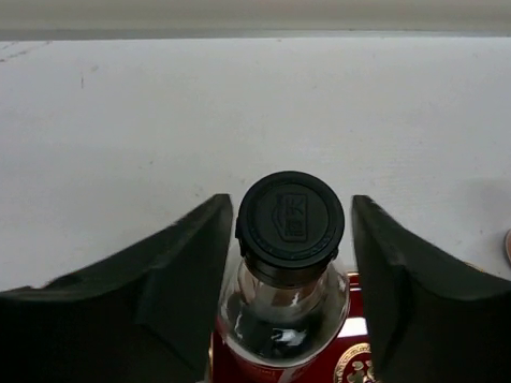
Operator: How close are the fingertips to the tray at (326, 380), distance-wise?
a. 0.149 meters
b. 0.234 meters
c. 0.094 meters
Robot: b.
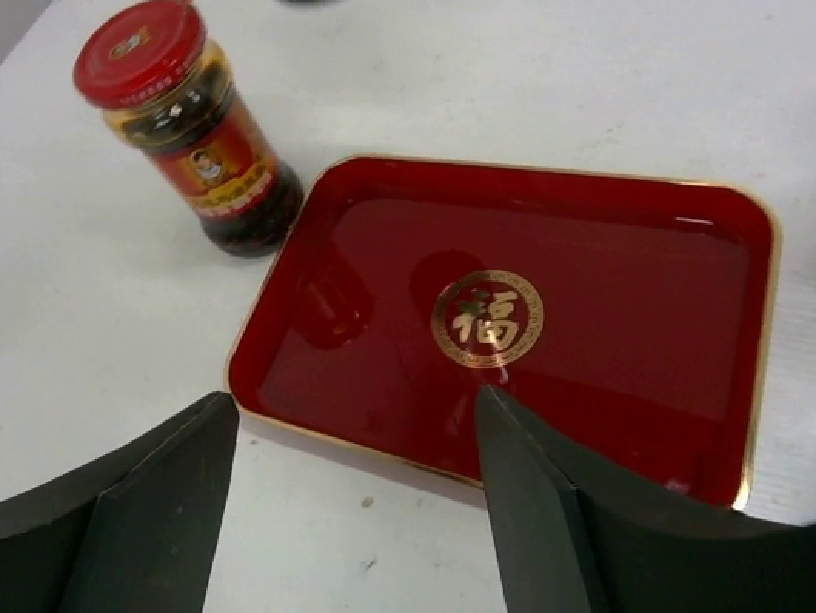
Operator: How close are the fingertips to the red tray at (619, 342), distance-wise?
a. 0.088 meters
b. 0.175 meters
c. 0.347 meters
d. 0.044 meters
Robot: b.
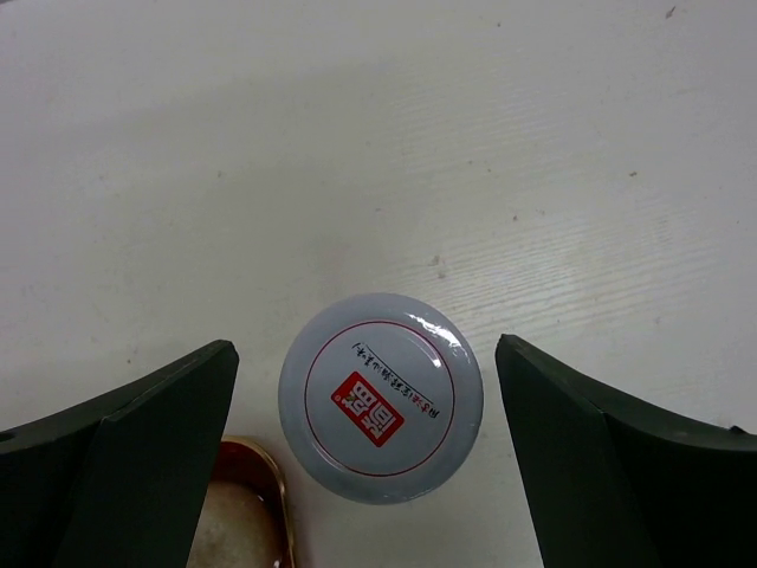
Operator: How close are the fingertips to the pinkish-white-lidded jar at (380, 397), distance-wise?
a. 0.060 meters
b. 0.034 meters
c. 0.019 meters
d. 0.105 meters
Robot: c.
